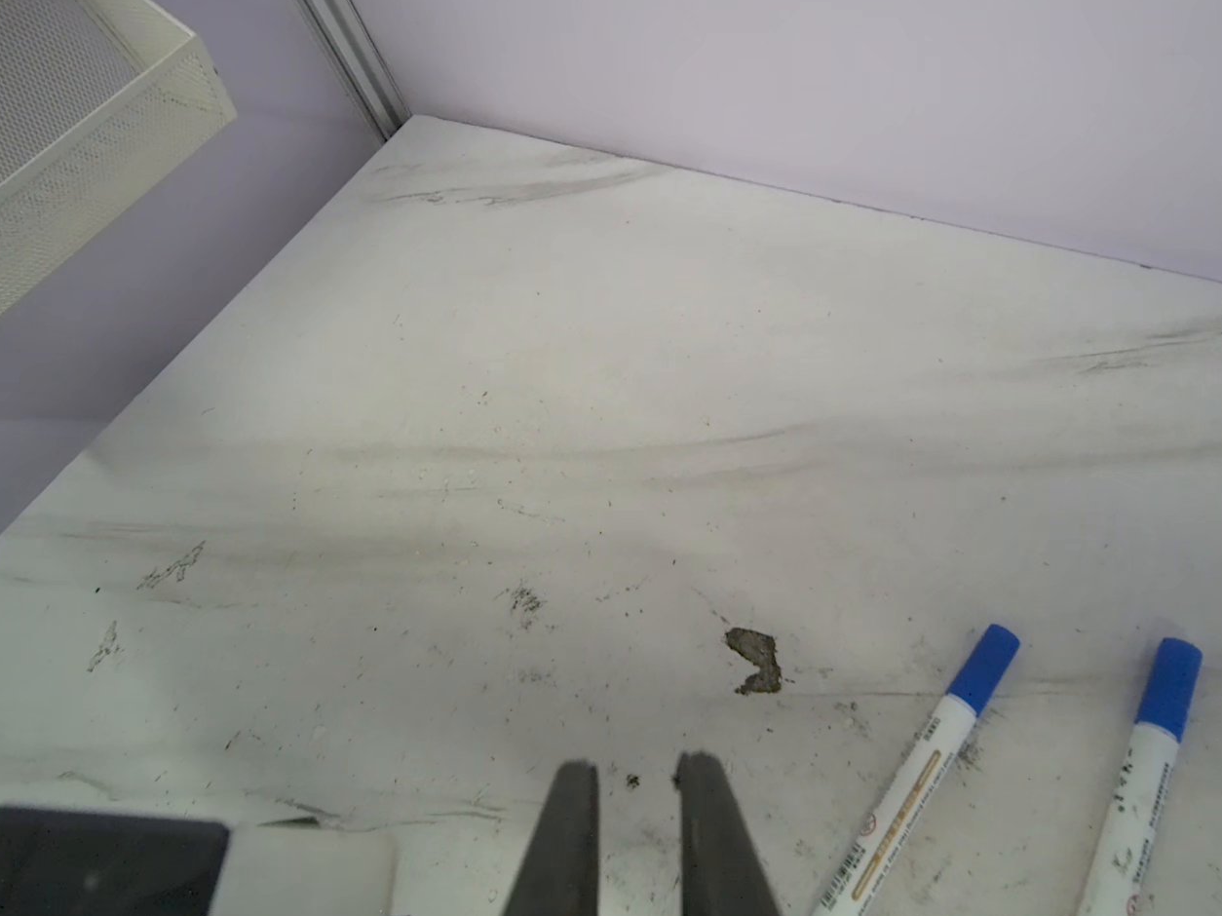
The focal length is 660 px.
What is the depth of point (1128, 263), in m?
0.35
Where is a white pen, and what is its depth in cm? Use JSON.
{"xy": [1122, 858], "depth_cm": 22.1}
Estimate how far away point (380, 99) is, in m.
0.65
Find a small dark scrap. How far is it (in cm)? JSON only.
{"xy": [751, 643], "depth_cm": 30.3}
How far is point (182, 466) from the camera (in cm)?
47.0
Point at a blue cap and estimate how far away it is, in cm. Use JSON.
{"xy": [1180, 660], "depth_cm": 24.8}
